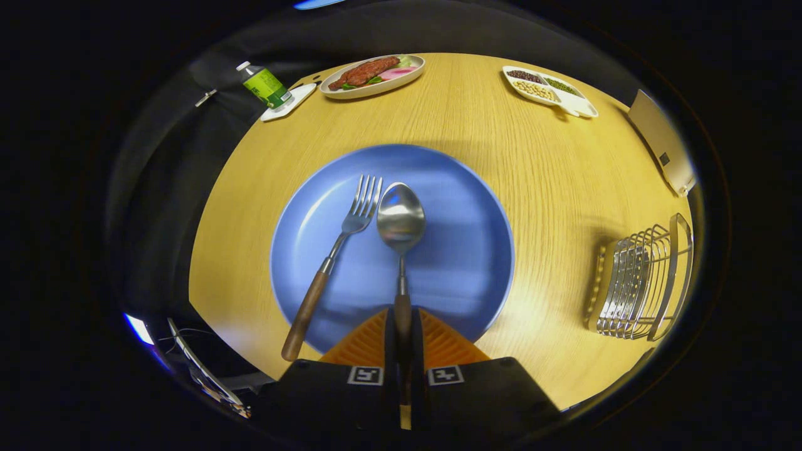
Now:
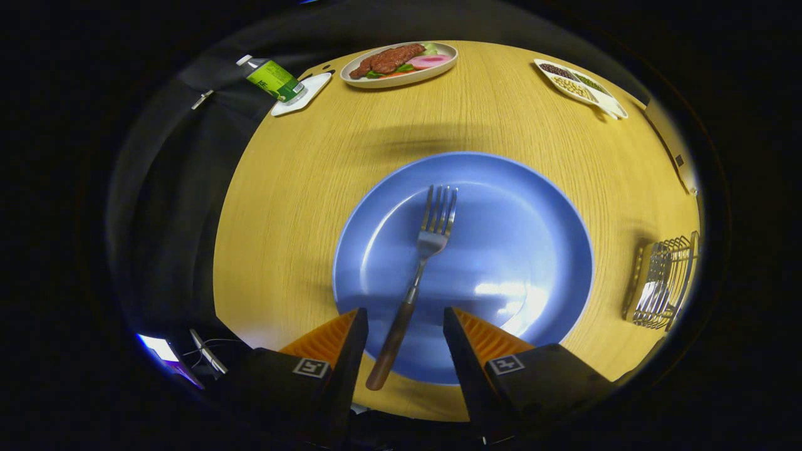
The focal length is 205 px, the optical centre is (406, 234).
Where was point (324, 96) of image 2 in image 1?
[305, 105]
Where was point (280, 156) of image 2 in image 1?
[260, 157]
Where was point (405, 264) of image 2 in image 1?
[334, 248]
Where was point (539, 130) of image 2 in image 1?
[483, 130]
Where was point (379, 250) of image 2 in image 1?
[316, 235]
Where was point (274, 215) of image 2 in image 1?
[247, 208]
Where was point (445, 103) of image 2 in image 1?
[398, 111]
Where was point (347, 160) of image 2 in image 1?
[308, 161]
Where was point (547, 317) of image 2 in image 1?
[473, 310]
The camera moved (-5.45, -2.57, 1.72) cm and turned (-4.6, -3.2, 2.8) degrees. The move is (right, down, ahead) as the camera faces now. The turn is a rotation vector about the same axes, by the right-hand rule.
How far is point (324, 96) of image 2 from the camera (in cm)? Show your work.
In image 1: (305, 105)
Lens distortion: too large to triangulate
Depth by eye ≈ 26.9 cm
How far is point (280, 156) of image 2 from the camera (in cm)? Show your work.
In image 1: (260, 157)
Lens distortion: too large to triangulate
Depth by eye ≈ 25.7 cm
